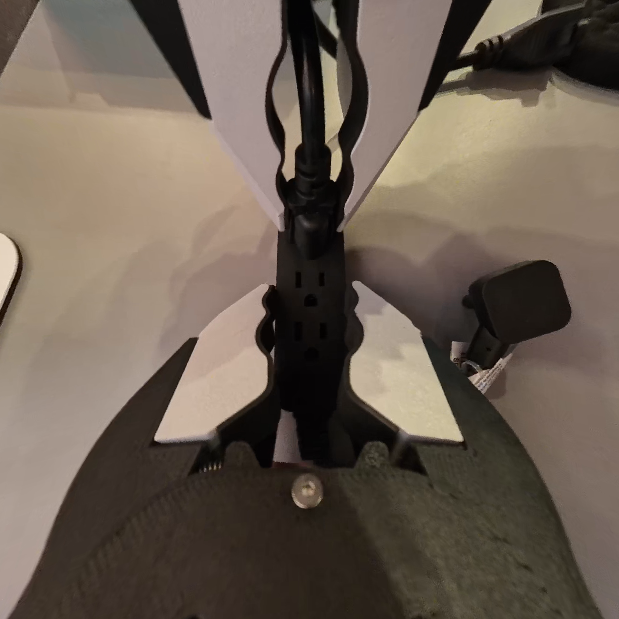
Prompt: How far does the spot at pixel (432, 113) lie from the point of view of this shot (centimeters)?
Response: 19.7 cm

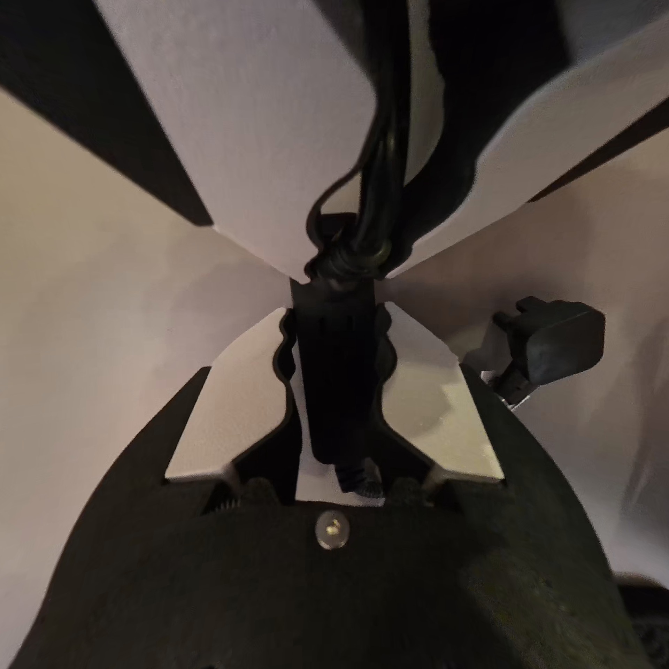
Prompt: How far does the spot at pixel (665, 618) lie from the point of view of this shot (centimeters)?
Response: 19.2 cm

